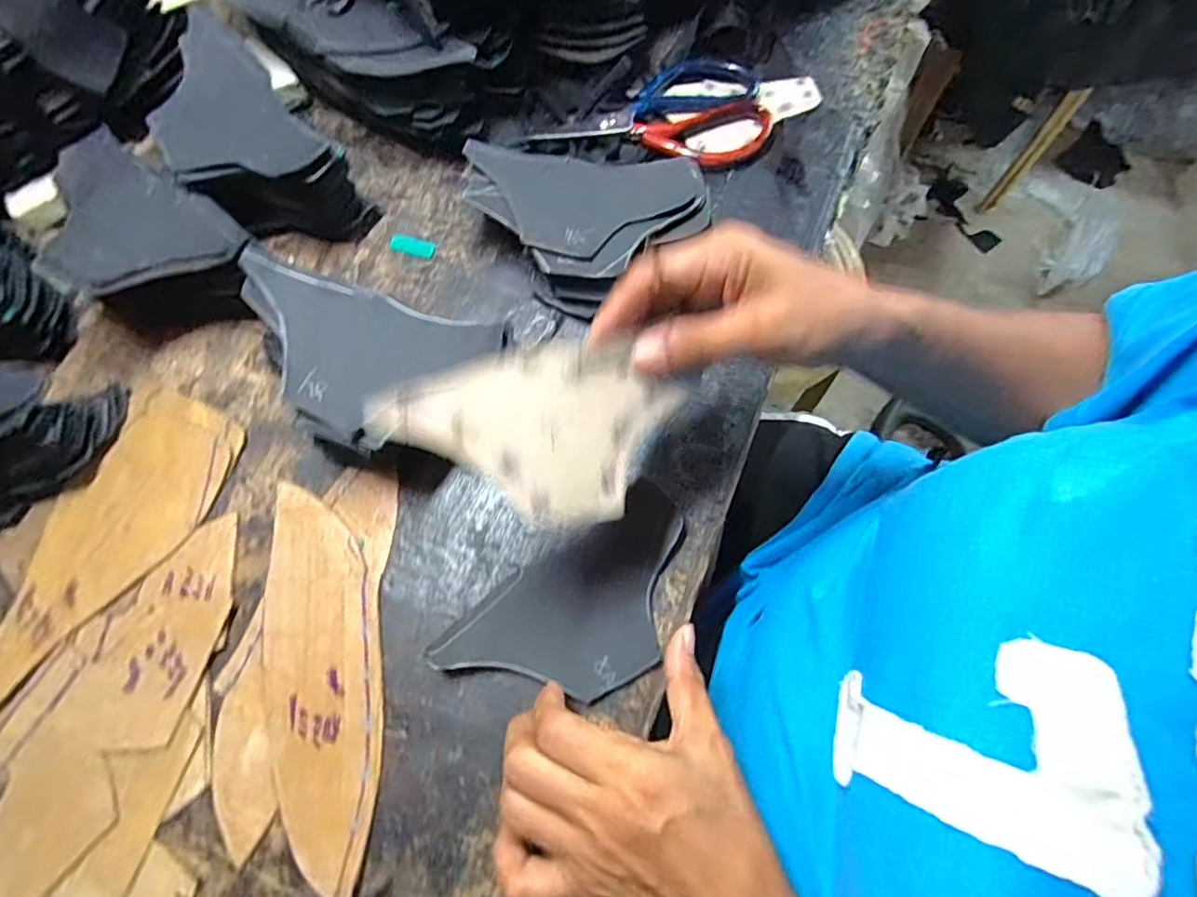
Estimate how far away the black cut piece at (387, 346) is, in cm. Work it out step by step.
Opposite edges: (238, 259), (505, 343)
Physical size ≈ 14.9 cm
Size in the image = √((505 − 238)² + (343 − 259)²) = 280 px
Focal length ≈ 580 px
Depth = focal length × physical size / size in the image = 580 × 14.9 / 280 = 30.9 cm
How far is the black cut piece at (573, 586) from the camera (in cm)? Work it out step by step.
Opposite edges: (431, 668), (668, 495)
Physical size ≈ 16.0 cm
Size in the image = √((668 − 431)² + (668 − 495)²) = 293 px
Depth = focal length × physical size / size in the image = 580 × 16.0 / 293 = 31.7 cm
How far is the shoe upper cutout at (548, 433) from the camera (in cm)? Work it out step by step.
Opposite edges: (363, 405), (686, 405)
Physical size ≈ 14.2 cm
Size in the image = 686 − 363 = 323 px
Depth = focal length × physical size / size in the image = 580 × 14.2 / 323 = 25.5 cm
